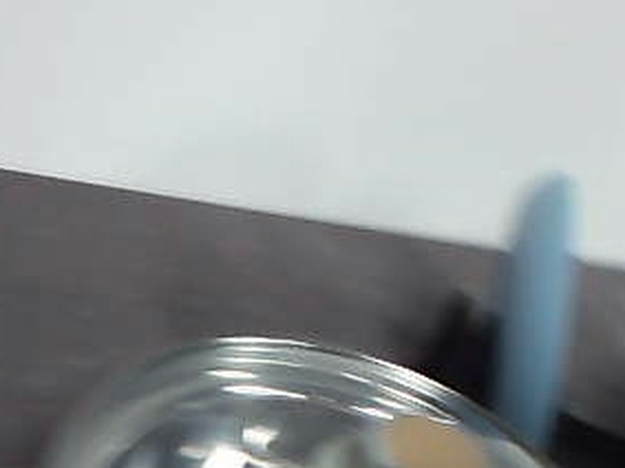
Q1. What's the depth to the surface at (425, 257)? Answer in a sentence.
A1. The camera is 899 mm from the surface at (425, 257).

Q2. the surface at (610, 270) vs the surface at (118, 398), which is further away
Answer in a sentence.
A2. The surface at (610, 270) is the more distant one.

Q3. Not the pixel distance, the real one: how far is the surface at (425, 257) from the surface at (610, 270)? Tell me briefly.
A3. Approximately 243 mm.

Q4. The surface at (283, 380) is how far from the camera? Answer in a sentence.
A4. I'd say 445 mm.

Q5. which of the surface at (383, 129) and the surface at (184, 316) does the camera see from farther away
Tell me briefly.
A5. The surface at (383, 129), I'd say.

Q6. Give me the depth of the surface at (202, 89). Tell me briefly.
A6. Close to 778 mm.

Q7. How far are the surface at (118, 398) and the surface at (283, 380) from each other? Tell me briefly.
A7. Close to 86 mm.

